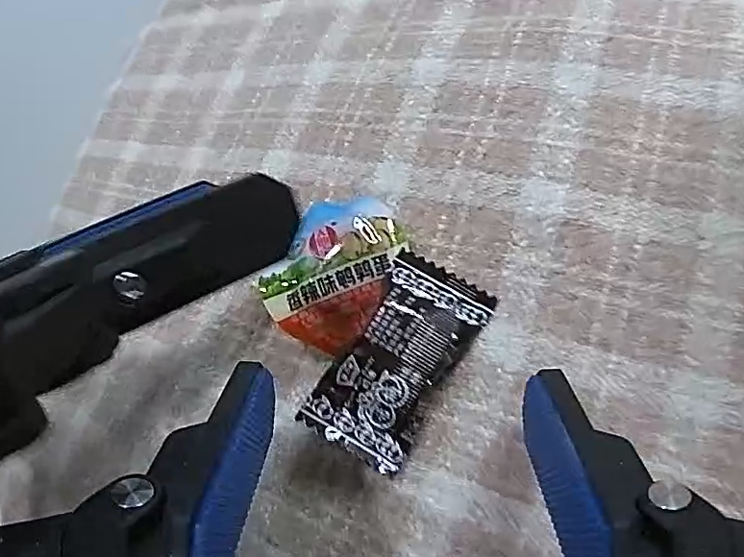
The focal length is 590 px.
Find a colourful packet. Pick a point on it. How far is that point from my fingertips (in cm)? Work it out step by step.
Where the fingertips would meet: at (396, 393), depth ≈ 12.9 cm
Colourful packet: at (334, 284), depth ≈ 15.0 cm
Ahead = object depth - fingertip depth = 15.0 - 12.9 = 2.1 cm
Right of the fingertips ≈ -1.6 cm
Down from the fingertips ≈ -2.3 cm
Distance = √(ahead² + right² + down²) = √(2.1² + (-1.6)² + (-2.3)²) = 3.5 cm
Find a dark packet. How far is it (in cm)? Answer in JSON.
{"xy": [397, 367], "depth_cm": 13.7}
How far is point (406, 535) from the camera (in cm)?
12.8
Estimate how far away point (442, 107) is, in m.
0.176
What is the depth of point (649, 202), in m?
0.134
